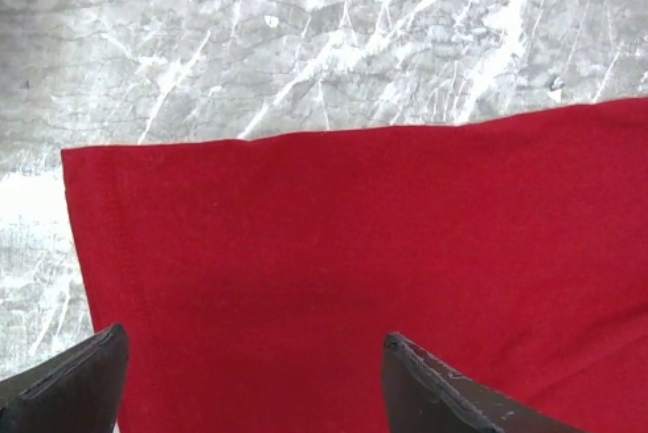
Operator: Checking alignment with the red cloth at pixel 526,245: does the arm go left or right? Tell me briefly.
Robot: Going by the photo, right.
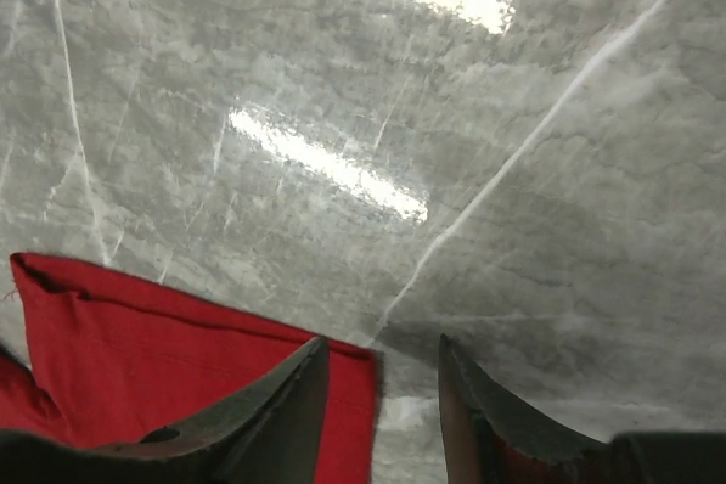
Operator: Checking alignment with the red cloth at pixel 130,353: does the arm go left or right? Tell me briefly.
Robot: Going by the photo, left.
